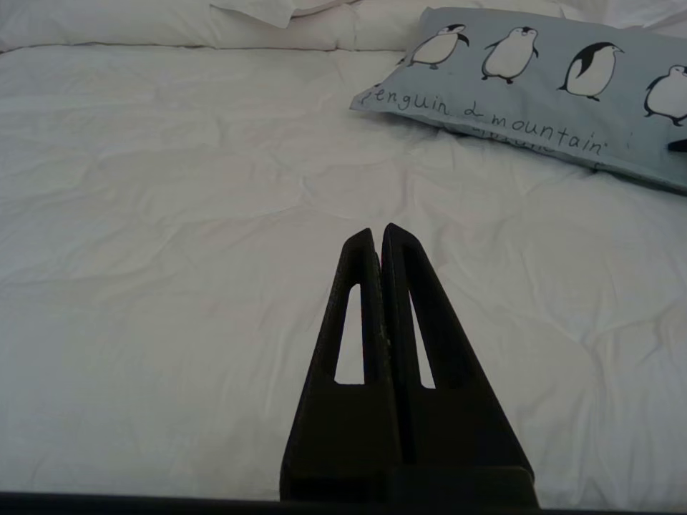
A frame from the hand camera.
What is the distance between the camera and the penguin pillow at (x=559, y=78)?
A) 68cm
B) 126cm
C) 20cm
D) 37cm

A) 68cm

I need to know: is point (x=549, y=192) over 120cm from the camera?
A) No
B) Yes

A) No

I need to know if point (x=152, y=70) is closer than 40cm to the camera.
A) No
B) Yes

A) No

